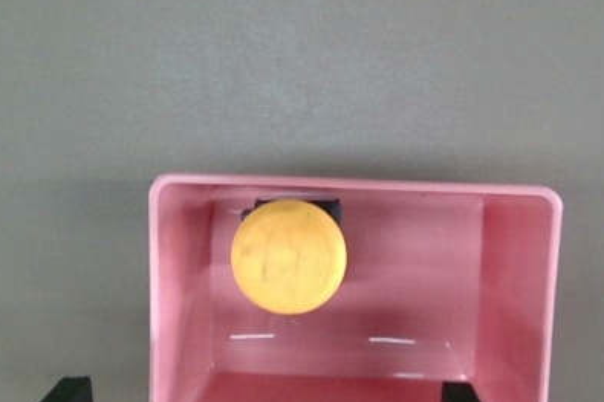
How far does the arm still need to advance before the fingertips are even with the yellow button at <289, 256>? 0.035 meters
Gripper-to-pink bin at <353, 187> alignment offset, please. 0.026 meters right, 0.052 meters up
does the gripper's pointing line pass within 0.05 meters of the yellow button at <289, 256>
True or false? true
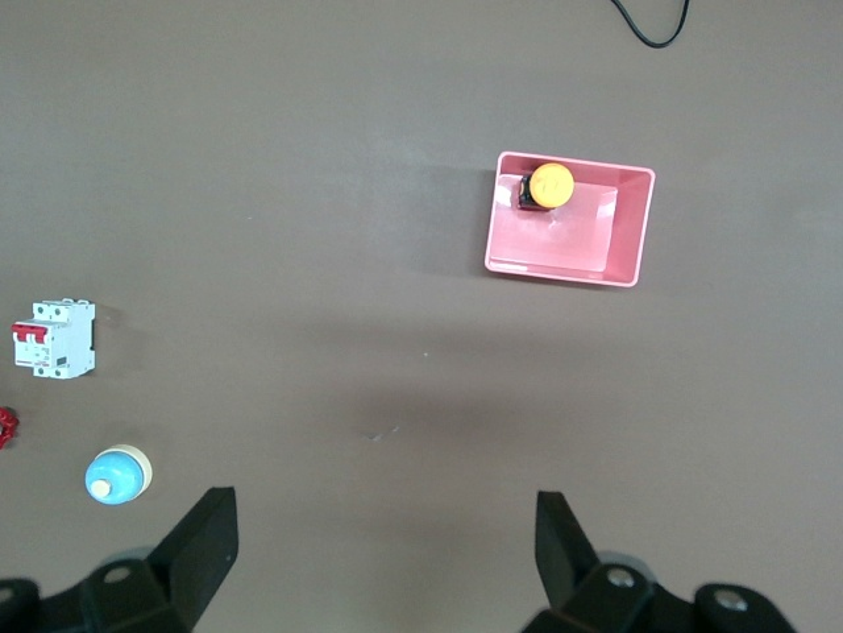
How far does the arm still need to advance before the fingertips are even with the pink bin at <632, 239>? 0.335 meters
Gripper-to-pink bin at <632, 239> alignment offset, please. 0.214 meters right, 0.097 meters up
